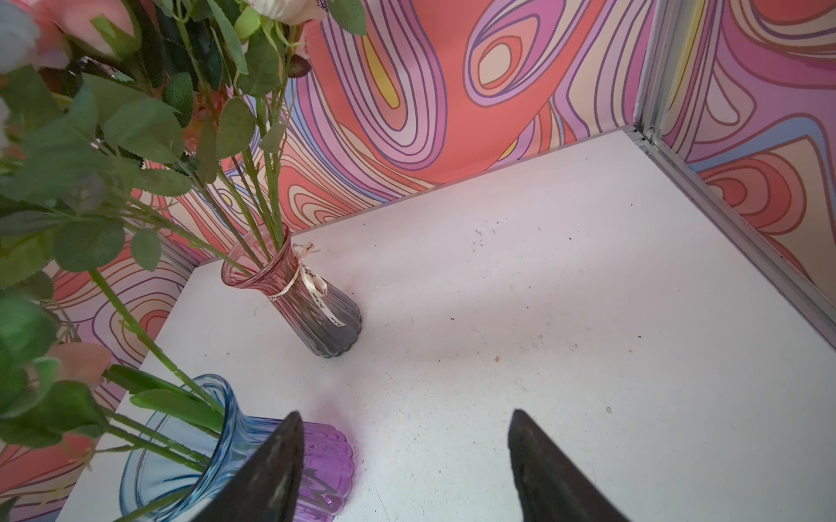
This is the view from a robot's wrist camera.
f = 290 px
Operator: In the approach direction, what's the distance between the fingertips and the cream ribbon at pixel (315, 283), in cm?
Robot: 28.4cm.
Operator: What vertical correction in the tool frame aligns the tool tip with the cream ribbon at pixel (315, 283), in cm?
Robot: Down: 12.0cm.
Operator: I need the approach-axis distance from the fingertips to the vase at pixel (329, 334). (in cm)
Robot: 29.0cm.
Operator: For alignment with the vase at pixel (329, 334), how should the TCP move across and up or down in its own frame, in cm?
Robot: Left: 10.5cm, then down: 20.8cm.
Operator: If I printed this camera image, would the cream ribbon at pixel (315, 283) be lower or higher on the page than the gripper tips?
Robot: Higher.
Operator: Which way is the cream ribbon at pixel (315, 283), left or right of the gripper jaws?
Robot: Left.
